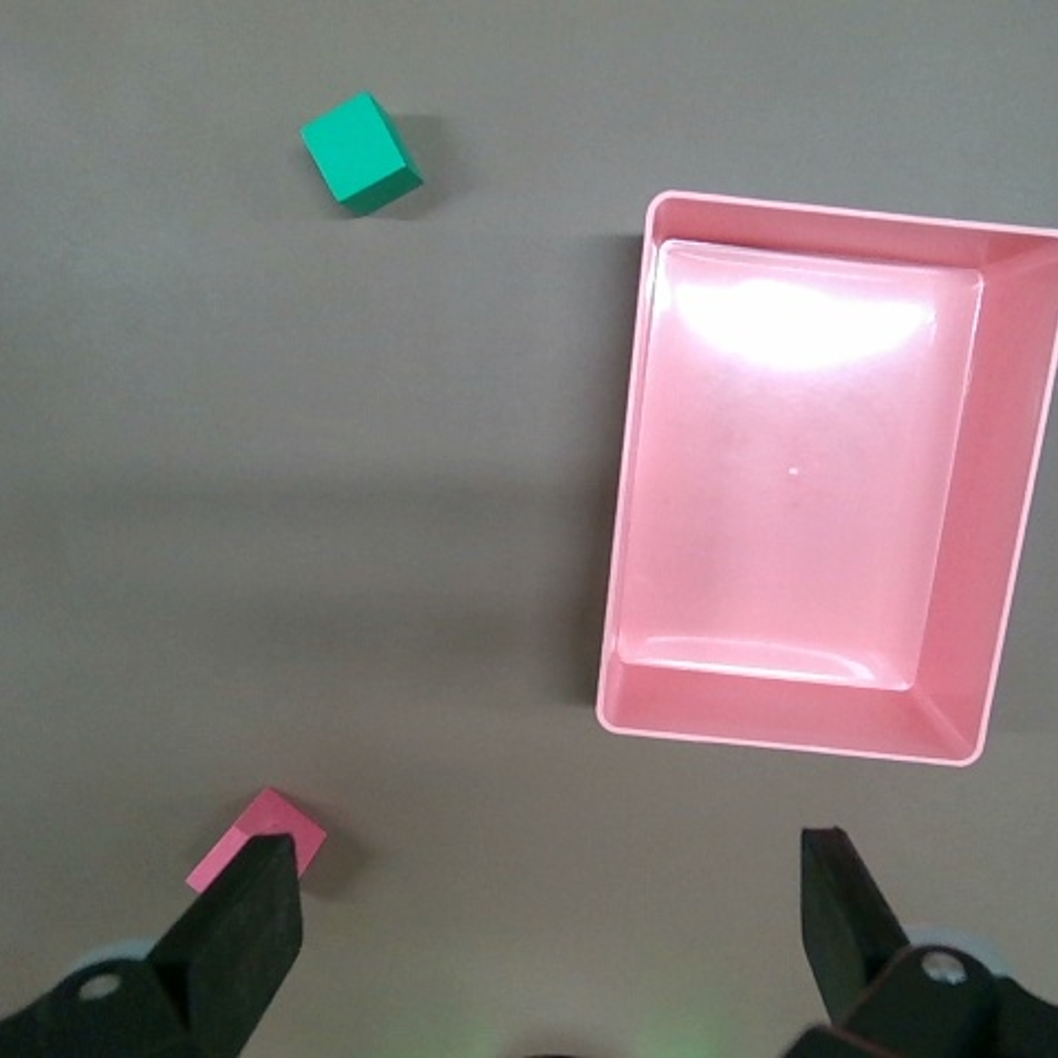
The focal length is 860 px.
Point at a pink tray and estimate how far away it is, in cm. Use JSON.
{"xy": [845, 364], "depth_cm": 58.2}
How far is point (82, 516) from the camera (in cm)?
61.9
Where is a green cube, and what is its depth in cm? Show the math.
Position in the image: (360, 153)
Endpoints: (322, 177), (397, 135)
Span in the image = √((397 − 322)² + (177 − 135)²) = 86 px
Physical span ≈ 5.4 cm
Distance from the camera = focal length × physical span / span in the image = 860 × 5.4 / 86 = 54.0 cm
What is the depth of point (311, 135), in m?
0.52
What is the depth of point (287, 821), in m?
0.64
